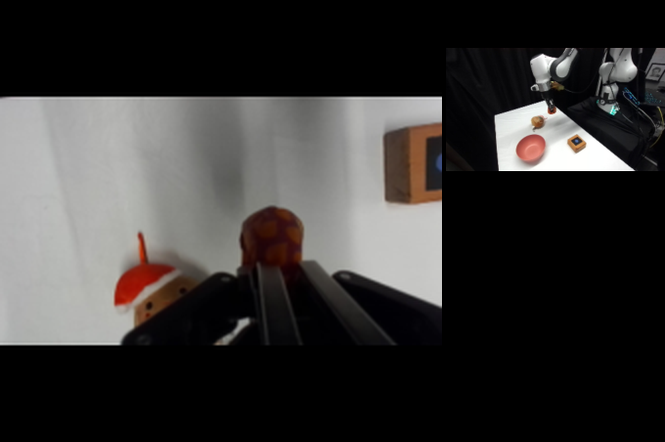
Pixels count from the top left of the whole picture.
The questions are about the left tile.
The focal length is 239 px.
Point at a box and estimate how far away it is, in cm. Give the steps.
Pixel: (413, 162)
Endpoints: (412, 127), (412, 204)
Size in pixels = 204 − 127 = 77 px
Actual size ≈ 8.6 cm
Depth = focal length × actual size / size in pixels = 239 × 8.6 / 77 = 26.7 cm
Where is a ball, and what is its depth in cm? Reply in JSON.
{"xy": [271, 237], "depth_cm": 12.6}
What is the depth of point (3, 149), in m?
0.283
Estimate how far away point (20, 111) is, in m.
0.279
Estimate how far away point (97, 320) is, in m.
0.316
